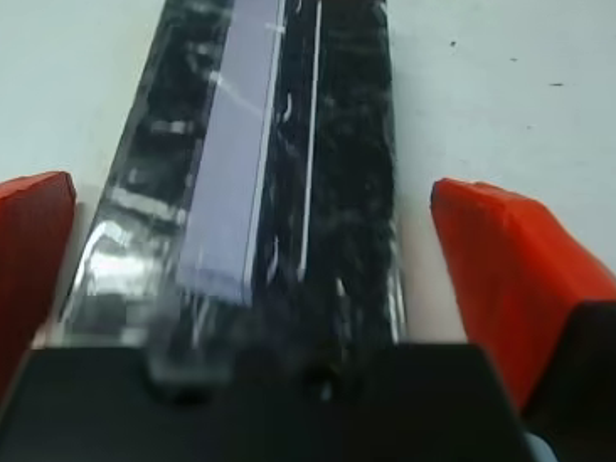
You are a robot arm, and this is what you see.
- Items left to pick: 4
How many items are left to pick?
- 4 items
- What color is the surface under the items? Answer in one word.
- White
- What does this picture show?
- A close-up from a gripper with red fingers shows a shiny black, plastic-looking item with a pale lengthwise stripe on a light surface.
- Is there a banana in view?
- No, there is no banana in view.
- Work out how far the spot at pixel (396, 29) is from the camera's viewpoint. (in m) Answer in a sentence.
- The picture puts the spot at pixel (396, 29) at a depth of 0.180 m.
- How far away from the viewer does the point at (261, 116) sit? (in m) Answer in a sentence.
- The estimated depth of the point at (261, 116) from the camera is 0.118 m.
